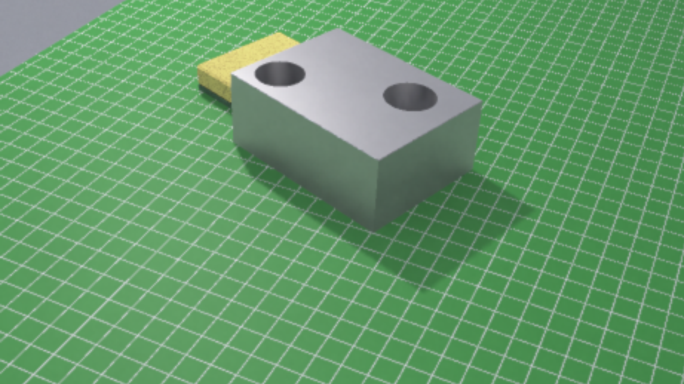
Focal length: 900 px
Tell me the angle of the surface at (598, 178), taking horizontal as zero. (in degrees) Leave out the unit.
0
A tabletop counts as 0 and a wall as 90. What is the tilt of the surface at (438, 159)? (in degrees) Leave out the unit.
90
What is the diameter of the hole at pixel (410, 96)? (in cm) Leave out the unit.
4.2
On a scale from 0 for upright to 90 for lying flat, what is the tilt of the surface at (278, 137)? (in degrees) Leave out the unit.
0
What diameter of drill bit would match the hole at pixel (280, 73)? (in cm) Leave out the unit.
4.0
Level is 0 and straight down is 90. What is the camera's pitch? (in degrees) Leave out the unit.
37
